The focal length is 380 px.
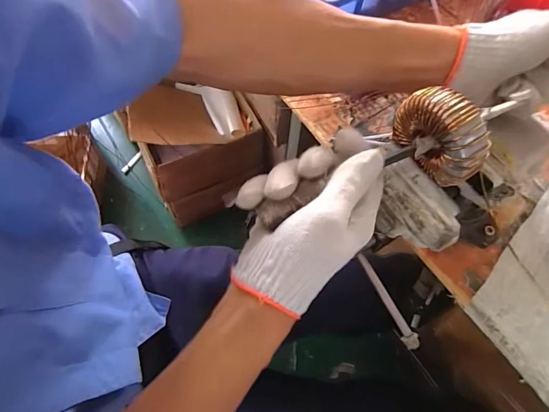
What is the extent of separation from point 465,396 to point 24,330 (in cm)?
92.3

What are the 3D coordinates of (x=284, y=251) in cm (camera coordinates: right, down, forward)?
(0.7, 3.3, 27.2)

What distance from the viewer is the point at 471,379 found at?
34.73 inches

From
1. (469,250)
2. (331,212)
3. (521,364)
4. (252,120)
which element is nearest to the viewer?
(331,212)

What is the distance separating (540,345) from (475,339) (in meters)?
0.557

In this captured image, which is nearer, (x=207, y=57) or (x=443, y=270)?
(x=207, y=57)

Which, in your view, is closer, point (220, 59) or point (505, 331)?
point (220, 59)

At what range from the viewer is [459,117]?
11.07 inches

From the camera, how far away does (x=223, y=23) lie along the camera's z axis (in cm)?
29.9

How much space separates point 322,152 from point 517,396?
0.833 m

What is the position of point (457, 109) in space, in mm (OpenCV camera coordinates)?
(135, -71, 281)

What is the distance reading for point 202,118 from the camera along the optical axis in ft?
3.541

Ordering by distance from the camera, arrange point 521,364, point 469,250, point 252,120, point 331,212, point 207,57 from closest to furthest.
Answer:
point 331,212 < point 207,57 < point 521,364 < point 469,250 < point 252,120

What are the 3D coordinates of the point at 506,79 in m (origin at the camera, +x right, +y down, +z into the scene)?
(0.199, -0.108, 0.326)

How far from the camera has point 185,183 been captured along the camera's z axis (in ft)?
3.524

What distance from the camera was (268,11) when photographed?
30.0cm

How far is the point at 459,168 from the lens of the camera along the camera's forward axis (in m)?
0.292

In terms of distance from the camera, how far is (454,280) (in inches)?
16.36

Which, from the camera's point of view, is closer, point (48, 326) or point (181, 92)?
point (48, 326)

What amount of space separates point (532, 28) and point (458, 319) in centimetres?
76.6

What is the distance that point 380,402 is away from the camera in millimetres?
962

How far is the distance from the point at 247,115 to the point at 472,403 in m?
0.905

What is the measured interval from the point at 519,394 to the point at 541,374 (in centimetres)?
57.1
